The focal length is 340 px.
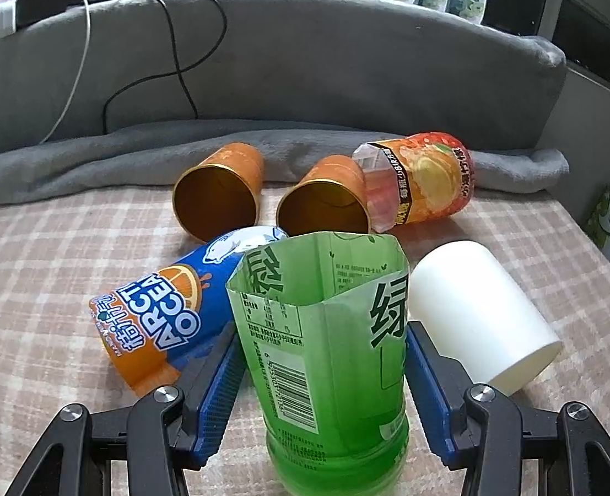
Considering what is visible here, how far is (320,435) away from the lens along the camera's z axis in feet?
0.339

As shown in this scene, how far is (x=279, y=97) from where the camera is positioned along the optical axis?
1.110 ft

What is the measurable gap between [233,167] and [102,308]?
5.52 inches

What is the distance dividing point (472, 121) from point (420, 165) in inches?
7.83

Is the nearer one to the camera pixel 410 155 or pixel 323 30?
pixel 410 155

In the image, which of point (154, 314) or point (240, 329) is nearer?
point (240, 329)

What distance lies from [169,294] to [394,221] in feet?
0.595

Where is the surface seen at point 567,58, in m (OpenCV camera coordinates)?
(1.168, -0.858, 1.002)

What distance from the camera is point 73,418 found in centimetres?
6.5

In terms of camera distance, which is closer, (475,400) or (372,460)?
(475,400)

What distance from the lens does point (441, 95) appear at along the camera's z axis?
354 mm

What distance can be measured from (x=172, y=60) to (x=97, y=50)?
3.46 inches

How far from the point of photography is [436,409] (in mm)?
78

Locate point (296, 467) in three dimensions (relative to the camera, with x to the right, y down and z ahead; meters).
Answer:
(-0.005, 0.087, 0.115)

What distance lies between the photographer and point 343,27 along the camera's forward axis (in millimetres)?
291

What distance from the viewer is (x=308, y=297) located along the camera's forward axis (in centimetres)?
13.1

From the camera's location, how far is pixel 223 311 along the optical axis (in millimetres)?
173
